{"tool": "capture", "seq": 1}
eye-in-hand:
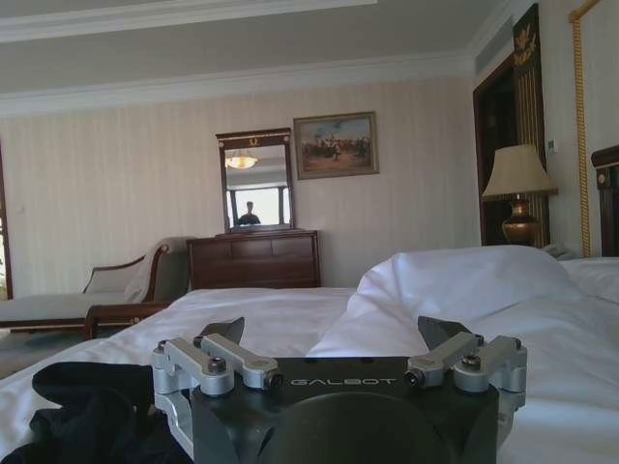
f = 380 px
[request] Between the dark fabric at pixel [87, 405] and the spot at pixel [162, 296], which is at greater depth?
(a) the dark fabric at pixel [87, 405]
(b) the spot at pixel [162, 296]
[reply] b
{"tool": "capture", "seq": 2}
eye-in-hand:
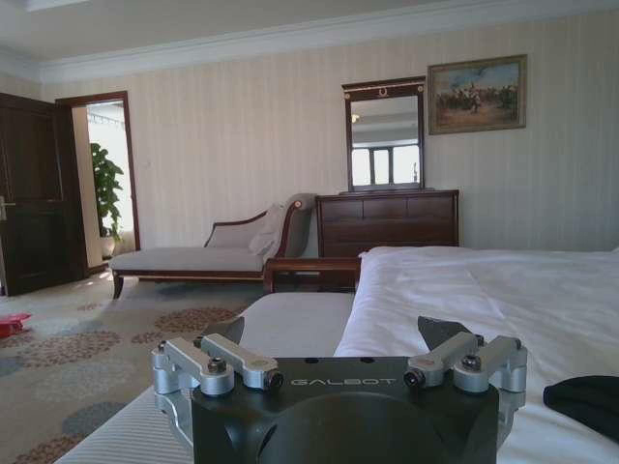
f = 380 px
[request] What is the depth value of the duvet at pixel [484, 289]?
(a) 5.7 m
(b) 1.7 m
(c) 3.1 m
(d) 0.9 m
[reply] d
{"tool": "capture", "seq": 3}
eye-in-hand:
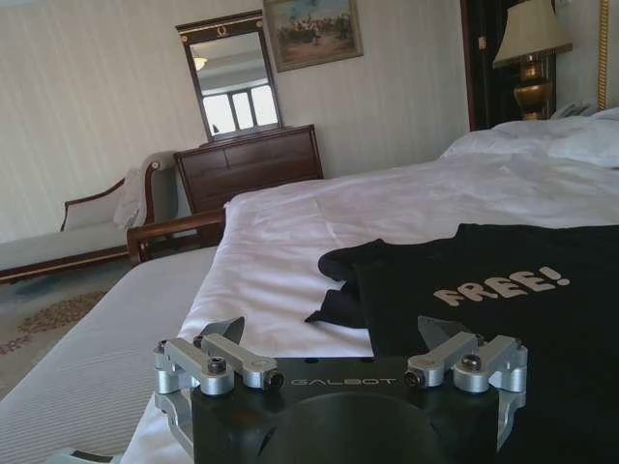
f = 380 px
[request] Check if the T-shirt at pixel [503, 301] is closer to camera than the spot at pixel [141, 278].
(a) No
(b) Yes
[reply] b
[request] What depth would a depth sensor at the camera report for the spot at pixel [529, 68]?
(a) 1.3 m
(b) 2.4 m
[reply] b
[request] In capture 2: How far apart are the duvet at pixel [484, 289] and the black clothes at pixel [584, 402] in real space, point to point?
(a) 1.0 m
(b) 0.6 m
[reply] b
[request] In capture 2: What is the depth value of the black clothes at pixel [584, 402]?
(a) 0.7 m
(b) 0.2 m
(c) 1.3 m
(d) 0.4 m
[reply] d
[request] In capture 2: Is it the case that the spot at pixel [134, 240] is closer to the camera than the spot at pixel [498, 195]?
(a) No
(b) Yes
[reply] a
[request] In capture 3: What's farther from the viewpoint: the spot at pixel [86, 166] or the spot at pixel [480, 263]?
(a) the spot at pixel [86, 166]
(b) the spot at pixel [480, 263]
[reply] a
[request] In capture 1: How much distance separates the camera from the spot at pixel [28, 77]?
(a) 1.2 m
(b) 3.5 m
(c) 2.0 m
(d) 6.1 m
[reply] b
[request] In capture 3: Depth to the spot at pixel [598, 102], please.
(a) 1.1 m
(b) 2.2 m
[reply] b
